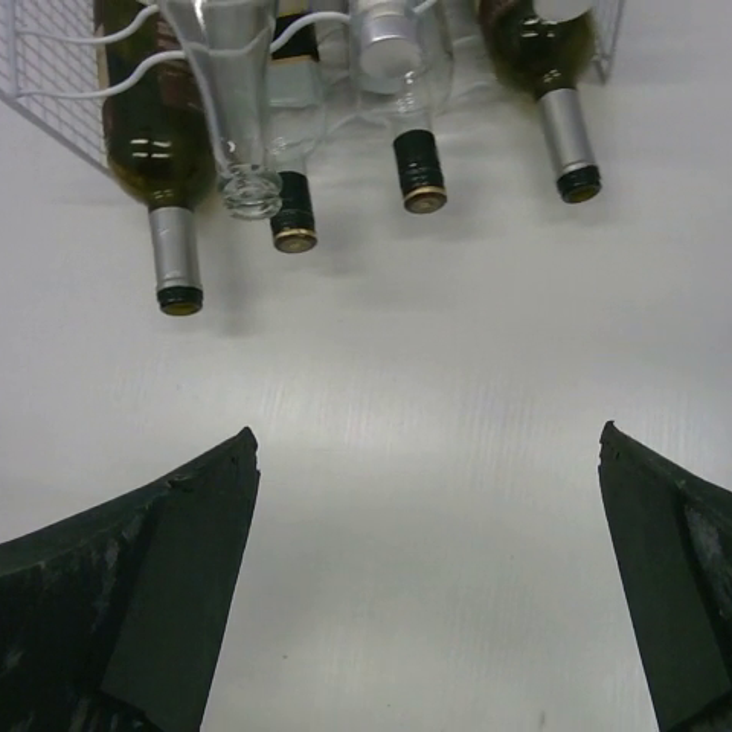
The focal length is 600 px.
Comparing the wine bottle at x=401, y=44 with the dark cap at x=418, y=160, the fingertips are nearer to the wine bottle.
The TCP must translate sideways to align with the rack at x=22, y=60, by 9.7in to the left.
In the pointing direction, the distance still to close between the jaws and the rack is 11.3in.
